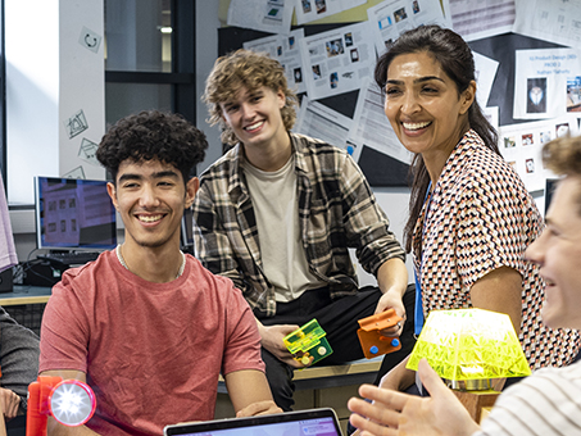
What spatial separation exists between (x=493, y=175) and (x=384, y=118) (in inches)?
169

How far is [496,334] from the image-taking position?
2.20 meters

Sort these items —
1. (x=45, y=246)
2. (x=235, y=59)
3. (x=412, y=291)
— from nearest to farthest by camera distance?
(x=235, y=59)
(x=412, y=291)
(x=45, y=246)

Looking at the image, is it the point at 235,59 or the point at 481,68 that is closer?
the point at 235,59

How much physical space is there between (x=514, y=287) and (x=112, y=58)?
4.89 metres

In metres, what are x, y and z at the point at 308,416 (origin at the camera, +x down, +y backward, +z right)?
(0.26, -1.91, 0.02)

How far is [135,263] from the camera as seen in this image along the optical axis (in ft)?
9.41

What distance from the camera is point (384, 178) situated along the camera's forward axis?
701 cm

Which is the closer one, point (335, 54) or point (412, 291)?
point (412, 291)

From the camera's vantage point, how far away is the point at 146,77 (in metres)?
7.41

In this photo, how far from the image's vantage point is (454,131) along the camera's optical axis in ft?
9.53

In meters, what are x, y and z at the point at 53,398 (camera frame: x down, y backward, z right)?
(0.26, -2.13, -0.34)

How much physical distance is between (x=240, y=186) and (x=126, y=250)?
1077mm

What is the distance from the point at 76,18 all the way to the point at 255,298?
3.17m

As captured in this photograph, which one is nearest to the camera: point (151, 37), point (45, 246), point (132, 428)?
point (132, 428)

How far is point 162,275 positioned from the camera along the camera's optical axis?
288 centimetres

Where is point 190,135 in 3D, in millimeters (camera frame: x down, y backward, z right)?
(-158, -2842, -192)

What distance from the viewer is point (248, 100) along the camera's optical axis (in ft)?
12.6

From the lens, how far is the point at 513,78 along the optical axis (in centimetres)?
662

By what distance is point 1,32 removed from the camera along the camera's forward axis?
274 inches

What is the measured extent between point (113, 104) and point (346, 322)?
11.9ft

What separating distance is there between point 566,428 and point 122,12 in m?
6.23

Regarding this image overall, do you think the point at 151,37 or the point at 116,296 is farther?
the point at 151,37
